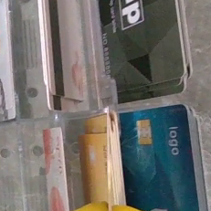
whats closer to the camera pixel (52, 77) or pixel (77, 25)
Answer in JSON. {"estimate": "pixel (52, 77)"}
whats closer to the camera pixel (112, 44) or the blue card seen at (170, 164)
Answer in JSON. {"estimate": "blue card seen at (170, 164)"}
From where this photo was taken, how far away is pixel (51, 15)? In cm, please. Answer in JSON. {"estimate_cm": 15.7}
Tell me the distance between the camera and pixel (59, 100). In cm, please. Answer in JSON. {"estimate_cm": 15.6}
I'd like the distance from the camera to pixel (129, 9). In cm, please. Answer in JSON. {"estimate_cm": 16.0}
